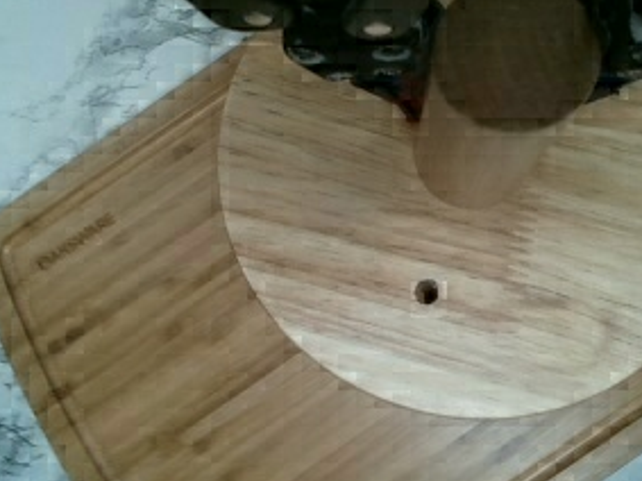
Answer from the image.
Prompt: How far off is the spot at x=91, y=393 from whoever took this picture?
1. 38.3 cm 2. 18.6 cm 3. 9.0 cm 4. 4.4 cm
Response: 1.

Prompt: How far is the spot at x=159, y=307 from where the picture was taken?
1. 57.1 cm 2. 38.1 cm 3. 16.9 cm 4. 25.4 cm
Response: 2.

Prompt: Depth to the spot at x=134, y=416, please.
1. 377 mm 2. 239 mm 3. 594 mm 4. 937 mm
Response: 1.

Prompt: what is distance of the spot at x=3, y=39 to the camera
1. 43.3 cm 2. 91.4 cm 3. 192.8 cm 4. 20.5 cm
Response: 1.

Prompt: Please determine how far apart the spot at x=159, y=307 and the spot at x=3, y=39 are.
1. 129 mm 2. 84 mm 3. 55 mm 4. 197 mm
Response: 4.

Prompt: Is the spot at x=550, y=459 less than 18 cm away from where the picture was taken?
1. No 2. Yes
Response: 1.

